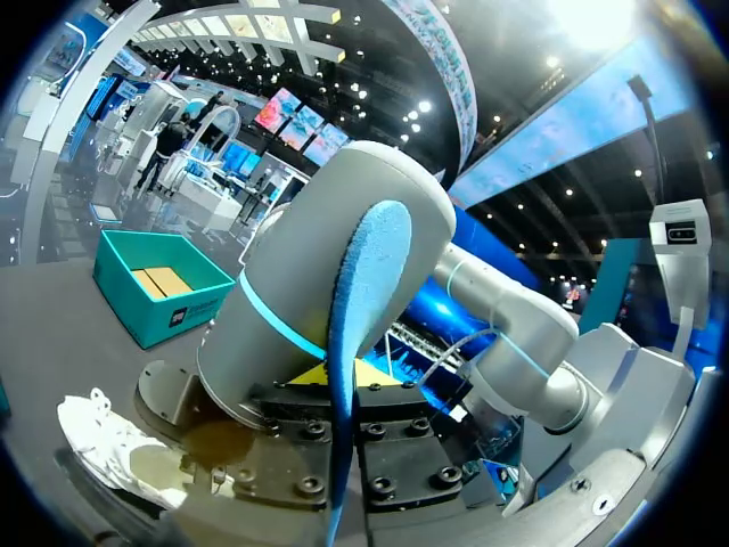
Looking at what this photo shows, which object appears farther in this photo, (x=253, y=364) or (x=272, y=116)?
(x=272, y=116)

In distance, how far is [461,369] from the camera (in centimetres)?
219.9

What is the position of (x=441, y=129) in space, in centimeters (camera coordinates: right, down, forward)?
(178.0, -300.3, 419.0)

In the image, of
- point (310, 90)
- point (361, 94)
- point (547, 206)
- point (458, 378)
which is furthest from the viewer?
point (310, 90)

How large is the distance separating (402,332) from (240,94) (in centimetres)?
804.6

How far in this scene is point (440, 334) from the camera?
2.311 meters

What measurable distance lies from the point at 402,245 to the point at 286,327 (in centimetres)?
6.6

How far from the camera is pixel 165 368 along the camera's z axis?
15.0 centimetres

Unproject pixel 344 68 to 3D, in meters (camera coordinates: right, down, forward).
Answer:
(-0.271, -4.672, 4.065)

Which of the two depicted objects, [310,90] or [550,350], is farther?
[310,90]

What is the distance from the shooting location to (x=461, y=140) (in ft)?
13.112

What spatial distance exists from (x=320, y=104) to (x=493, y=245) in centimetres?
648.0

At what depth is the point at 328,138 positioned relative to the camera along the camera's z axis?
6.243m

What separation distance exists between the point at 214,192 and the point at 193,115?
2.180 metres

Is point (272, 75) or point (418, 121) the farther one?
point (272, 75)

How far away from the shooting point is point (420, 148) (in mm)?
5317

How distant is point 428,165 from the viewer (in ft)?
18.579

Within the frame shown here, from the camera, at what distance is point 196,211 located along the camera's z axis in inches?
154.01

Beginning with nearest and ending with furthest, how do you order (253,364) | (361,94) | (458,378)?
(253,364), (458,378), (361,94)

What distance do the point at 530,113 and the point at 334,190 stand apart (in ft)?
15.731

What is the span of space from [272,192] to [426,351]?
579.6cm

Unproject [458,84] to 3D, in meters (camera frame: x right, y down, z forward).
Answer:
(1.629, -2.997, 2.719)

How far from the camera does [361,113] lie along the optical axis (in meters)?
5.473
